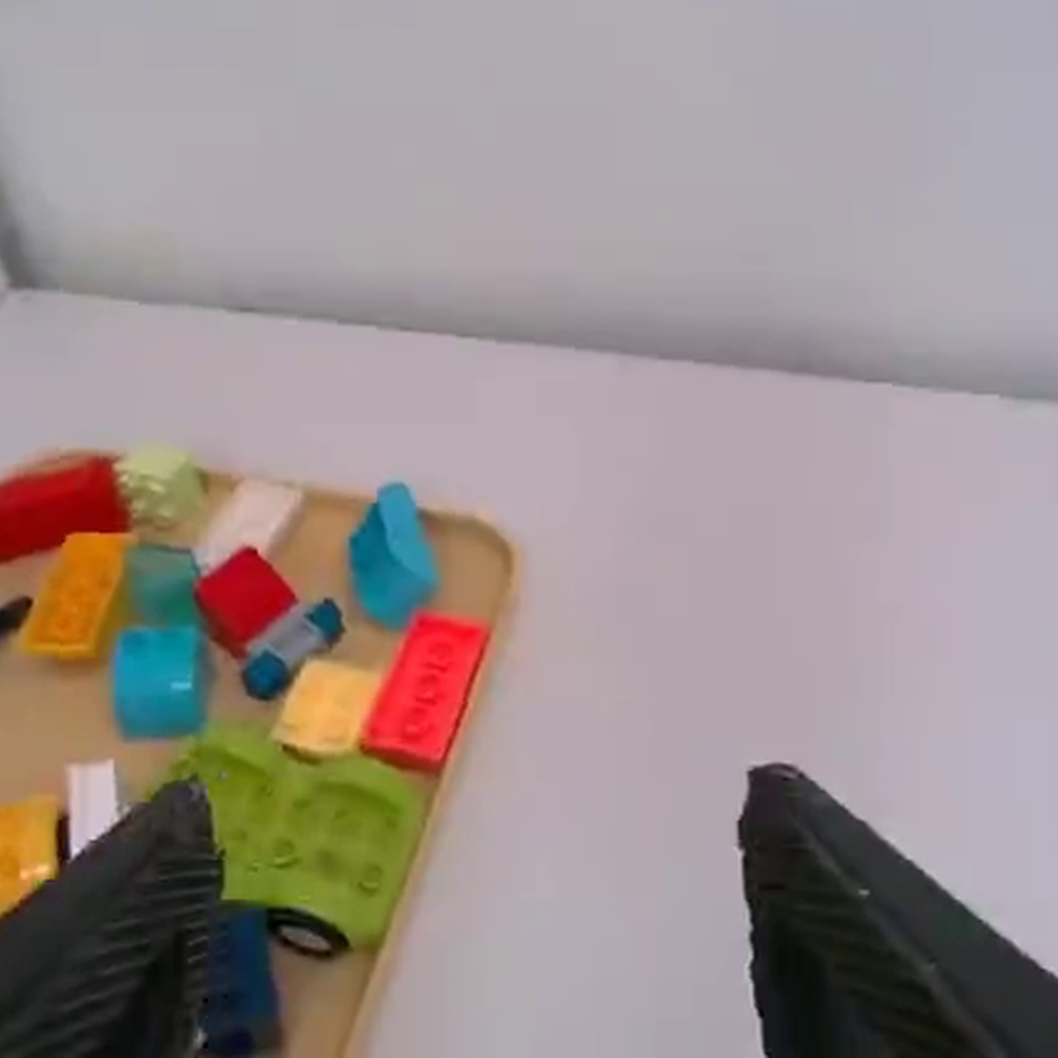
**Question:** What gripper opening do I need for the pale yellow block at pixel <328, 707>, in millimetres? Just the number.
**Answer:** 32

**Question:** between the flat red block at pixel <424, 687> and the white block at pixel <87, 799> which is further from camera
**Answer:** flat red block

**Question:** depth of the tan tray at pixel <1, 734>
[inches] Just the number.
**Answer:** 15.2

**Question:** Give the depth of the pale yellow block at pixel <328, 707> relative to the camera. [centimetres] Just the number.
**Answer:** 36.6

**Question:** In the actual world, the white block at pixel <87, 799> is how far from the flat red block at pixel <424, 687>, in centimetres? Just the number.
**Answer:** 12.7

